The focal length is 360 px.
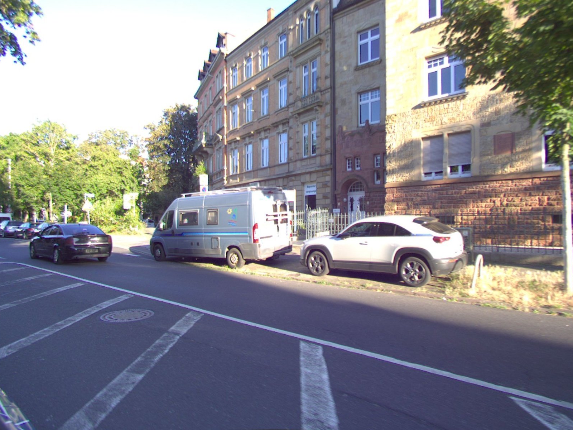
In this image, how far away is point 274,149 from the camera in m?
26.6

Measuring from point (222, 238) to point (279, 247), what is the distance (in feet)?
6.21

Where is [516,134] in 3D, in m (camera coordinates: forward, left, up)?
(14.20, -8.99, 3.06)

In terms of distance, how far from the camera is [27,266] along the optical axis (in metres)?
11.0

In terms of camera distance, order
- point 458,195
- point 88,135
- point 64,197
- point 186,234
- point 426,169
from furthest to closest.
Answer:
point 88,135
point 64,197
point 426,169
point 458,195
point 186,234

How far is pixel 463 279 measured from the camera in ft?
26.4

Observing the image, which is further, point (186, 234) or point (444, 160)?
point (444, 160)

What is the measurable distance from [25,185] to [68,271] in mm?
33235

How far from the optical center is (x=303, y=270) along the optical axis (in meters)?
10.4

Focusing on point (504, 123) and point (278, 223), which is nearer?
point (278, 223)

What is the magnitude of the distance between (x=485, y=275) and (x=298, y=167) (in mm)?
17056

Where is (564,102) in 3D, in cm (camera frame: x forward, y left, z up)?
(663, -505, 199)

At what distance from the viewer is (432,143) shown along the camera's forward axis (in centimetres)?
1641

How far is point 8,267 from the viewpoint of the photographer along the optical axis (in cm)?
1067

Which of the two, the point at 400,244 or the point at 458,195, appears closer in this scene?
the point at 400,244

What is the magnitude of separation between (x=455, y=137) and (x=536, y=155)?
3.10 metres

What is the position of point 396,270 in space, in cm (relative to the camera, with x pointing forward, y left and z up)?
(839, -256, -126)

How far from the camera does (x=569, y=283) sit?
6.81m

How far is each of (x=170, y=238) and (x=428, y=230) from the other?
9.16m

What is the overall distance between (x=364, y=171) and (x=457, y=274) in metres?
12.2

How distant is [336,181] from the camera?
2169 cm

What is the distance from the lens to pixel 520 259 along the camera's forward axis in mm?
10766

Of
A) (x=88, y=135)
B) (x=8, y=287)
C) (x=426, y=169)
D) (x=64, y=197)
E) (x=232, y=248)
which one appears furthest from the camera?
(x=88, y=135)
